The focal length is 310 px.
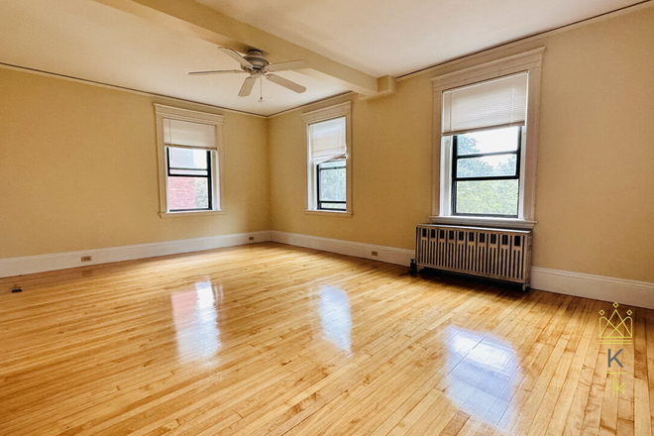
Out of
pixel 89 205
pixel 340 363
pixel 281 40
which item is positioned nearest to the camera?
pixel 340 363

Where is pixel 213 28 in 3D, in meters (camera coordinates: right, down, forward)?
(-1.11, -1.86, 3.00)

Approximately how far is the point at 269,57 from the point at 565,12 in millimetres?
3100

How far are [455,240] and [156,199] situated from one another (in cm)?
522

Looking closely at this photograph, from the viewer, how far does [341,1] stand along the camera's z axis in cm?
288

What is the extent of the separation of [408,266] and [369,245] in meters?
0.84

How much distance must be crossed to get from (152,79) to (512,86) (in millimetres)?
5161

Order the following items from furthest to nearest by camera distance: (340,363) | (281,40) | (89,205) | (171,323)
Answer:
(89,205) → (281,40) → (171,323) → (340,363)

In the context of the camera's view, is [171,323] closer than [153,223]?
Yes

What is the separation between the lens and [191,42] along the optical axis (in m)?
3.58

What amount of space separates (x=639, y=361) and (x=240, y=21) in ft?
14.7

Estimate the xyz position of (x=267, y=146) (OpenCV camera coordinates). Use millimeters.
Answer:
(-1442, -1728, 7340)

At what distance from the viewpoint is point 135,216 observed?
18.0ft

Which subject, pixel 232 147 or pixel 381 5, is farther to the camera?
pixel 232 147

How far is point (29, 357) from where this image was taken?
227 cm

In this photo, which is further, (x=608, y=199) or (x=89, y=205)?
(x=89, y=205)

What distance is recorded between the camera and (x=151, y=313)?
3.07m

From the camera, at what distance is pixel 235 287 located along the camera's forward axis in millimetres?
3855

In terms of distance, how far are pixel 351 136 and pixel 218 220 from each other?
11.1ft

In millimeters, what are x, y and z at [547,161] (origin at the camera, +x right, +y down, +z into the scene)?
(2533, -655, 3506)

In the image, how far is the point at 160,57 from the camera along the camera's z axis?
13.1 ft

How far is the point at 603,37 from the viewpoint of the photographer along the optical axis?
313 cm

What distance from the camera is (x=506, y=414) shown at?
1.63 meters
